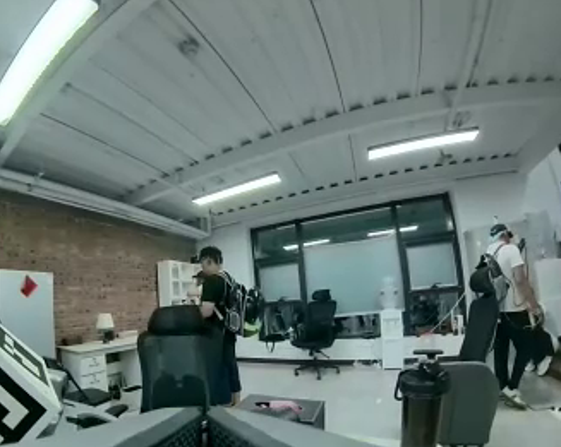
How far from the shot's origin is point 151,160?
2980mm

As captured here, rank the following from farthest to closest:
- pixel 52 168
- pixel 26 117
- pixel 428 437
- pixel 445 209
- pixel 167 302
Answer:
1. pixel 445 209
2. pixel 167 302
3. pixel 52 168
4. pixel 26 117
5. pixel 428 437

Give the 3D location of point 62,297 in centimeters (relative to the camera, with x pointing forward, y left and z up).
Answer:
(228.7, 255.3, -79.0)

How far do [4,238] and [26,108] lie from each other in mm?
1522

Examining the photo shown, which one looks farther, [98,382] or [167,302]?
[167,302]

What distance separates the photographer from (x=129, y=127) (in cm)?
233.4

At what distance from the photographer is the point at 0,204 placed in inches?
72.80

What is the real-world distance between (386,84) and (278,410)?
278.1 centimetres

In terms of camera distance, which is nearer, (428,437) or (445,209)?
(428,437)

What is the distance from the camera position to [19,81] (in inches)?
40.33

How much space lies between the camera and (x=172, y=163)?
3149mm

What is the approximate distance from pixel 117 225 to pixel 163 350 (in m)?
2.895

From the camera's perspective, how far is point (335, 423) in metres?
1.948

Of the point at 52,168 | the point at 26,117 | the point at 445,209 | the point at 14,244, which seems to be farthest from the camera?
the point at 445,209

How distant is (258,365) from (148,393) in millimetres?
3334

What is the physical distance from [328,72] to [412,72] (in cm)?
78.2

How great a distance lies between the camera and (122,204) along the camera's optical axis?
3152 mm

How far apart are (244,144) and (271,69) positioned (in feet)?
3.571

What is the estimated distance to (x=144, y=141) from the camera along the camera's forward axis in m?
2.617

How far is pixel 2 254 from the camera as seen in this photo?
69.01 inches

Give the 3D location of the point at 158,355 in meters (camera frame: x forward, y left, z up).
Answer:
(1.215, 0.662, -0.735)

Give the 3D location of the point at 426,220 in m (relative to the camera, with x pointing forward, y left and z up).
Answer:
(4.356, -2.430, 0.124)

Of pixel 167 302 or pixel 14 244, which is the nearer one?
pixel 14 244
